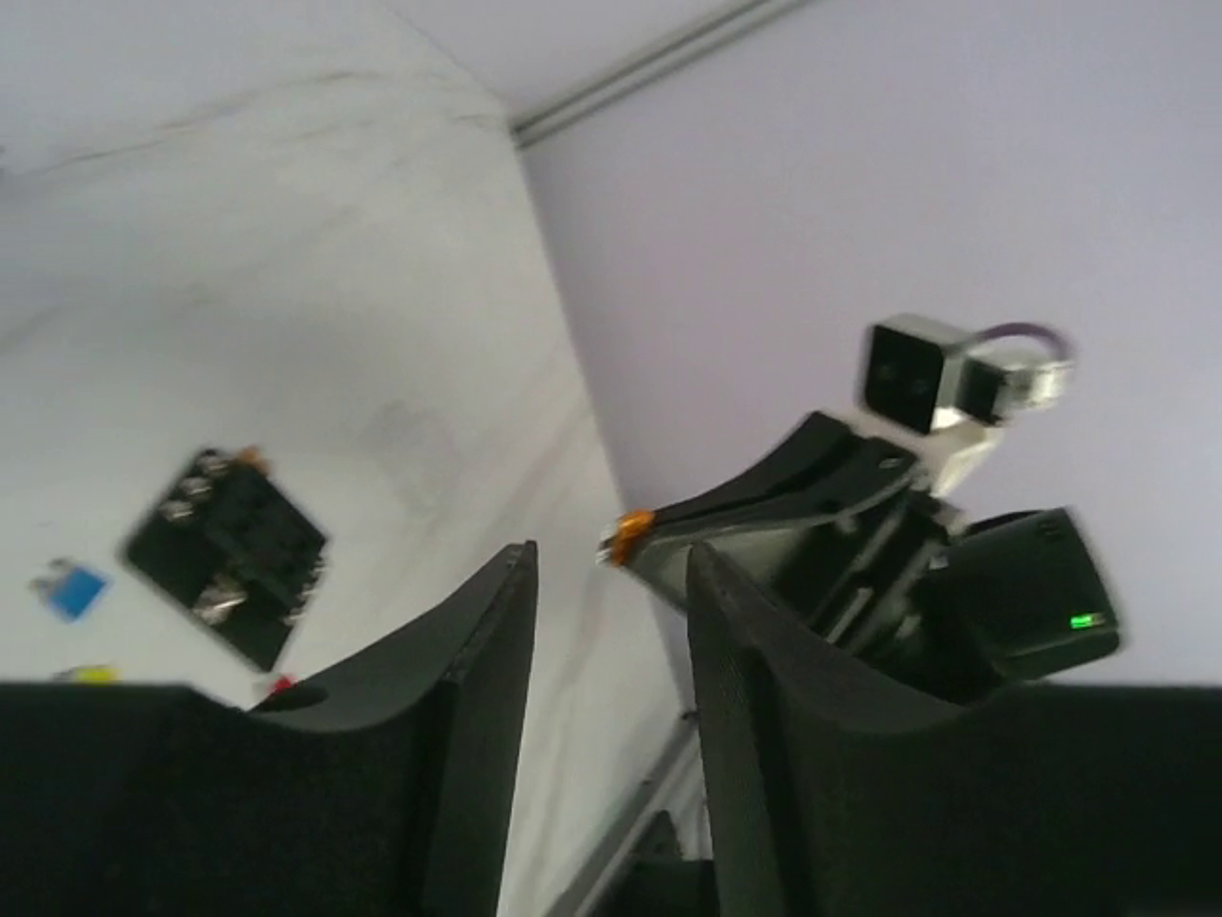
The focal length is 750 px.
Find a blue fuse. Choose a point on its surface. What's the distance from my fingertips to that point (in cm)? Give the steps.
Where the fingertips would meet: at (579, 552), depth: about 15.0 cm
Blue fuse: at (69, 587), depth: about 27.2 cm
Ahead = object depth - fingertip depth = 27.2 - 15.0 = 12.2 cm
Right of the fingertips: about -19.3 cm
Down from the fingertips: about 2.8 cm
Straight-line distance = sqrt(ahead^2 + right^2 + down^2) = sqrt(12.2^2 + (-19.3)^2 + 2.8^2) = 23.0 cm
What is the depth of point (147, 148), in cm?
36.5
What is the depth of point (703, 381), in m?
0.813
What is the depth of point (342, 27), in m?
0.567
